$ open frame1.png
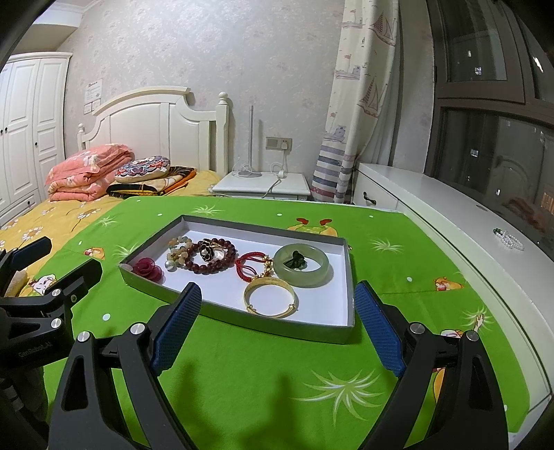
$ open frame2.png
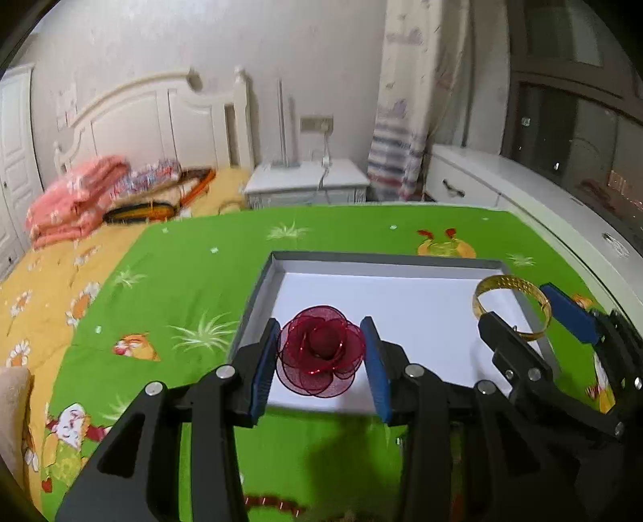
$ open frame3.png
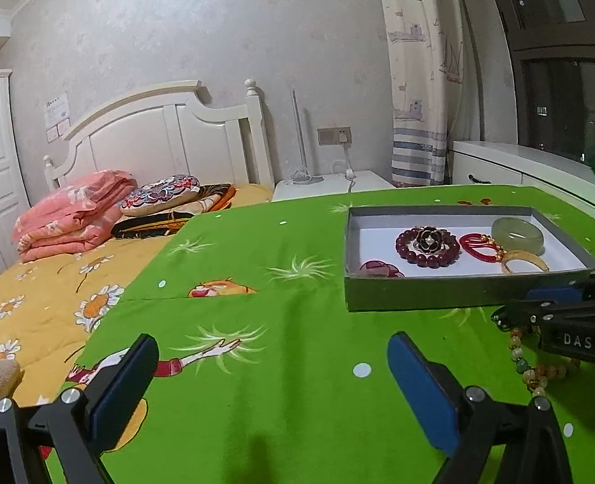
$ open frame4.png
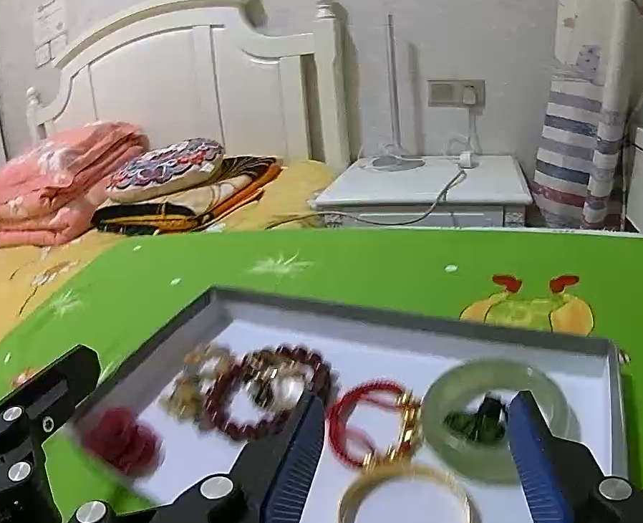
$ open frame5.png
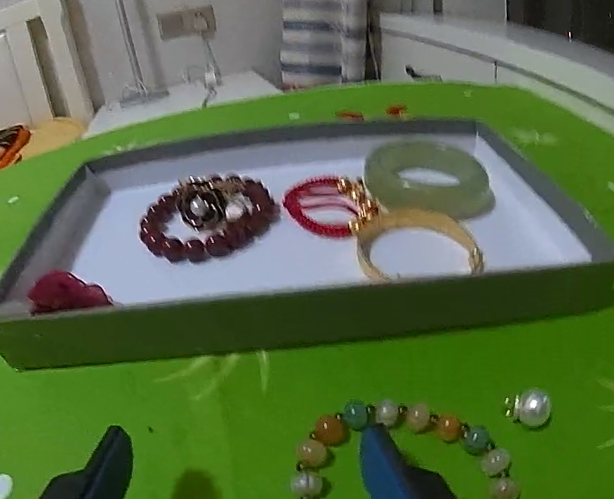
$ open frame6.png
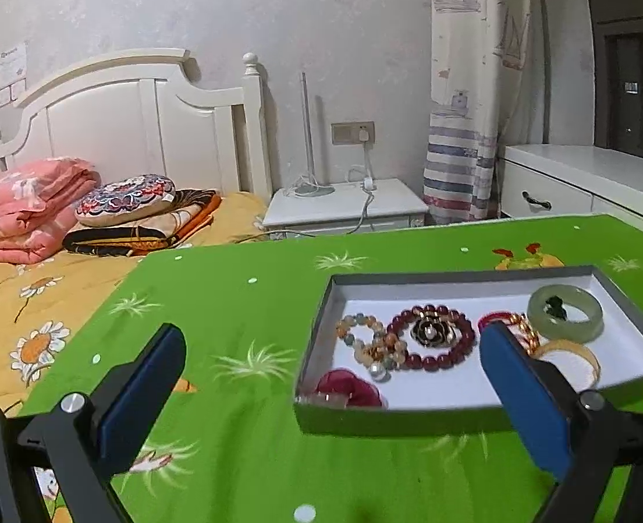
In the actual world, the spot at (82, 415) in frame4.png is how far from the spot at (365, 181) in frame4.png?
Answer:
105.4 centimeters
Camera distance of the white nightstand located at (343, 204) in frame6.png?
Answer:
118.9 centimeters
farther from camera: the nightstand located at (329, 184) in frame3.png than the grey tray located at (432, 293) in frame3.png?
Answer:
yes
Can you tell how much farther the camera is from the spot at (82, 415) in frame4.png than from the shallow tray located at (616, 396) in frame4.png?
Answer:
5.6 centimeters
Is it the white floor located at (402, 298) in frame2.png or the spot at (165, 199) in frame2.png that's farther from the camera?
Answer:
the spot at (165, 199) in frame2.png
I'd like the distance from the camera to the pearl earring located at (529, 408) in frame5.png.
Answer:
13.2 centimeters
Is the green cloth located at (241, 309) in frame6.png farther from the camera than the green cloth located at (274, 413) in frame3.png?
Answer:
yes
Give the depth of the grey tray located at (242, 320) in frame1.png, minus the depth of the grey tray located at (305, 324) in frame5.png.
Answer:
3.7 centimeters
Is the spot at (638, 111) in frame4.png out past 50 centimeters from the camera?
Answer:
yes
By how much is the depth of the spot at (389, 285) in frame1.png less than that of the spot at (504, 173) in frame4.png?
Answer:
84.4 centimeters
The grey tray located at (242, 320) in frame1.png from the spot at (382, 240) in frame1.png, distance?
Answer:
31.5 centimeters
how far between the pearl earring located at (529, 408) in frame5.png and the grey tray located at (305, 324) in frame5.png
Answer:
9.0 centimeters
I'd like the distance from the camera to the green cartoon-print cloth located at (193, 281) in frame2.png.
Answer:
28.5 centimeters
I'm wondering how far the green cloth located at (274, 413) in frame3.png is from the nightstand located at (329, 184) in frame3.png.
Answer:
119.7 centimeters
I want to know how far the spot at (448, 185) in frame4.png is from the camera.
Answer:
103.6 centimeters
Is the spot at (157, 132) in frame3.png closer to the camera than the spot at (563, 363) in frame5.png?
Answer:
no
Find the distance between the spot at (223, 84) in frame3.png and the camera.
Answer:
126.3 centimeters
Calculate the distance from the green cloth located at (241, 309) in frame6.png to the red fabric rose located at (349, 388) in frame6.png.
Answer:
17.8 centimeters
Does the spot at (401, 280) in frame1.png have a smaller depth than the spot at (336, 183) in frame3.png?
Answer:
yes
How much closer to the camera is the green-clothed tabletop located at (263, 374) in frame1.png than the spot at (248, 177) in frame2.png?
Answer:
97.7 centimeters
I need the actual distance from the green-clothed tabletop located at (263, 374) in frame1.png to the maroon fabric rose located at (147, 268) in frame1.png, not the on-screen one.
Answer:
19.7 centimeters
